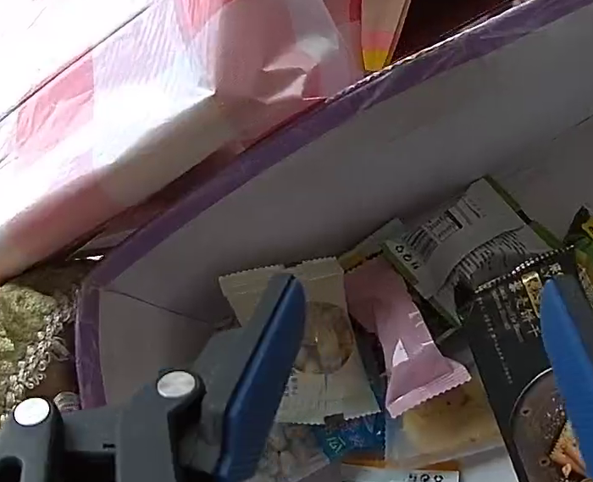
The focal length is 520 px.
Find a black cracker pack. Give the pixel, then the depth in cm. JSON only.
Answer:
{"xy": [527, 370], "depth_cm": 20.5}

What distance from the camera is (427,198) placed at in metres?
0.273

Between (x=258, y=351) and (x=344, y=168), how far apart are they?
14.2cm

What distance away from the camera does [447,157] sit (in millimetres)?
245

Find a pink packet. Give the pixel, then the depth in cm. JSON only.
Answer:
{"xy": [412, 345], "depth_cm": 22.0}

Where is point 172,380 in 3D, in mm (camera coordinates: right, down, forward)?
(-22, 25, 88)

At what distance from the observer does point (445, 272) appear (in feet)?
0.803

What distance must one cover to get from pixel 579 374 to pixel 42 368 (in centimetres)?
19.2

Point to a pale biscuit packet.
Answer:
(324, 345)

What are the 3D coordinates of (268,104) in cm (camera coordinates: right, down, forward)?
(-1.1, -4.9, 18.5)

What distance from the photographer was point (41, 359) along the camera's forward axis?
19.4 centimetres

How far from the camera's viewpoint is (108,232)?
0.696 ft

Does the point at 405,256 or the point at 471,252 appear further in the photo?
the point at 405,256

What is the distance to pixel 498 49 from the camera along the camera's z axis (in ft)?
0.611

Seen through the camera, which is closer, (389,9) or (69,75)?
(69,75)

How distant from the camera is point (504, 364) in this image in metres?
0.211

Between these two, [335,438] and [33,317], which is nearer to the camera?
[33,317]

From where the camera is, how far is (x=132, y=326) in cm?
23.8

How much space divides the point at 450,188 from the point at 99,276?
7.25 inches

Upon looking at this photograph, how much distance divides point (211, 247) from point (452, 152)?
0.408 feet
